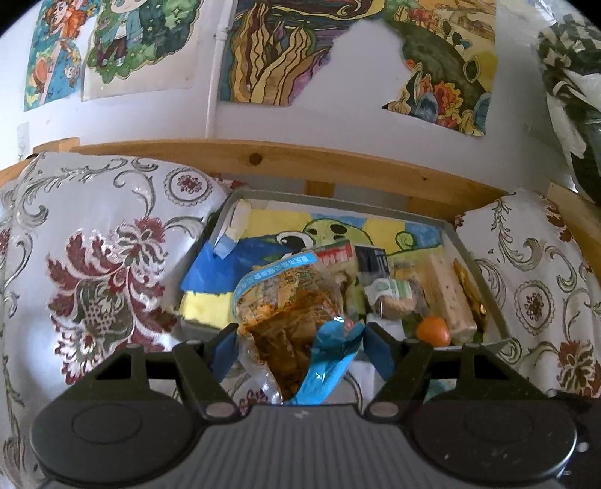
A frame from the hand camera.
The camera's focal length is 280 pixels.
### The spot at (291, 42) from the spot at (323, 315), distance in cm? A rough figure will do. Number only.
47

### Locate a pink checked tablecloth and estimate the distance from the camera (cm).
Pink checked tablecloth not found.

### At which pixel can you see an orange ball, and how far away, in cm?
(433, 331), 25 centimetres

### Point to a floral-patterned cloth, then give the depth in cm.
(98, 256), 24 centimetres

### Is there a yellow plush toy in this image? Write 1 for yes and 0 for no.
0

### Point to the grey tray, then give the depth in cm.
(475, 274), 34 centimetres

